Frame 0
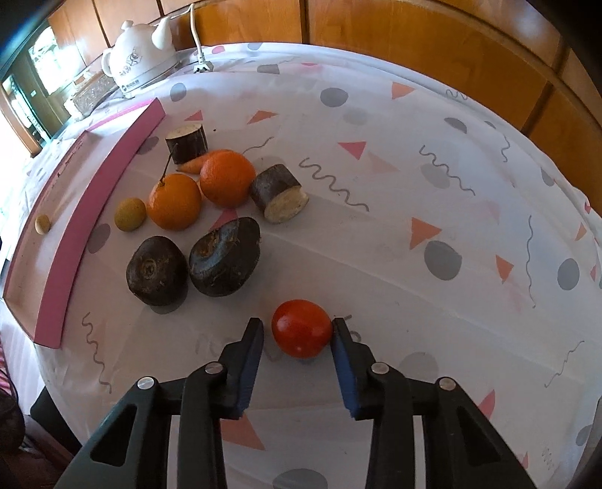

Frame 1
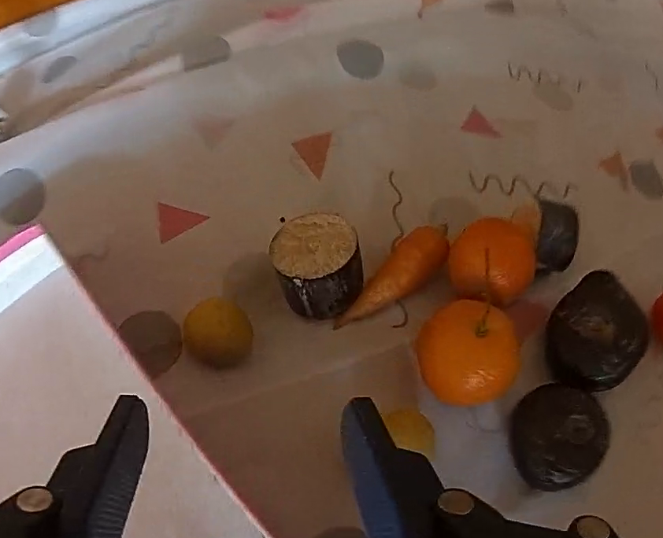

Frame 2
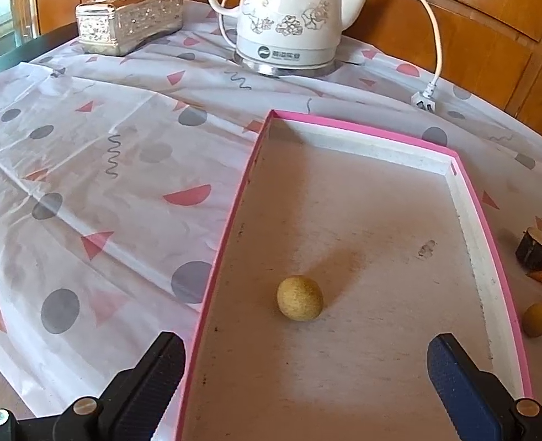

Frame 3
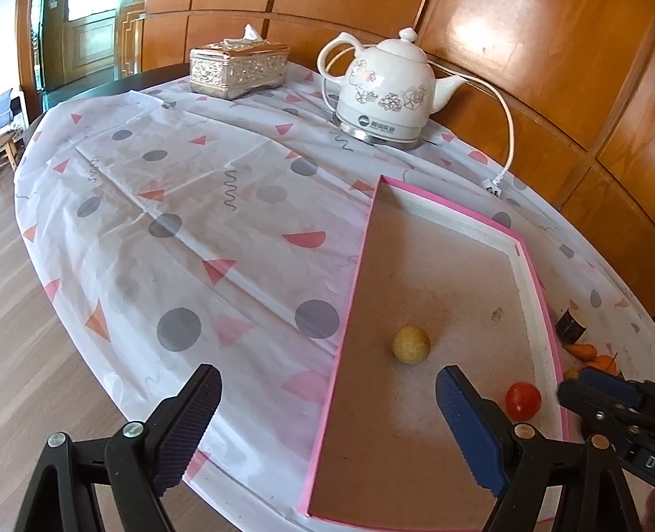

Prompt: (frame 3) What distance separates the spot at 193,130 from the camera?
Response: 35.9 centimetres or so.

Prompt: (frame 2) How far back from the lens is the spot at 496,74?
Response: That's 40.7 centimetres.

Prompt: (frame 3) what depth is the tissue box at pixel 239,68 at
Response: The tissue box at pixel 239,68 sits about 43.2 centimetres away.

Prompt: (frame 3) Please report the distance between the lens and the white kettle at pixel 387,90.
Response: I'd say 37.4 centimetres.

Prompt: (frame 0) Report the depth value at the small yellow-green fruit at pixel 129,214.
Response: 14.2 centimetres.

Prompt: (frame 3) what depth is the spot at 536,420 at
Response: The camera is 17.8 centimetres from the spot at 536,420.

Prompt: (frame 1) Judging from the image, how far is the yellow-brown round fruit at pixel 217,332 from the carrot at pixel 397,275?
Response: They're about 7.8 centimetres apart.

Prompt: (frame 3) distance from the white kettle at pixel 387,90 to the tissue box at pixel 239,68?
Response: I'd say 26.6 centimetres.

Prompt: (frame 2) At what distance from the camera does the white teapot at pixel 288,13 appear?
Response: About 37.3 centimetres.

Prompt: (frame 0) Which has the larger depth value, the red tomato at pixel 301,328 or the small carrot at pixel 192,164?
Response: The small carrot, it's more distant.

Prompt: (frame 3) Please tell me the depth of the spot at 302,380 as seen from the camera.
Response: The spot at 302,380 sits about 17.4 centimetres away.

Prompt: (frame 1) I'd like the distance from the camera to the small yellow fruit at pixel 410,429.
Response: About 16.1 centimetres.

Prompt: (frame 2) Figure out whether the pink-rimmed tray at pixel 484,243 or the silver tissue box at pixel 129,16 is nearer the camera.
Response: The pink-rimmed tray, it seems.

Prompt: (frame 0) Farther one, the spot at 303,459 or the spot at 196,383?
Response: Looks like the spot at 303,459.

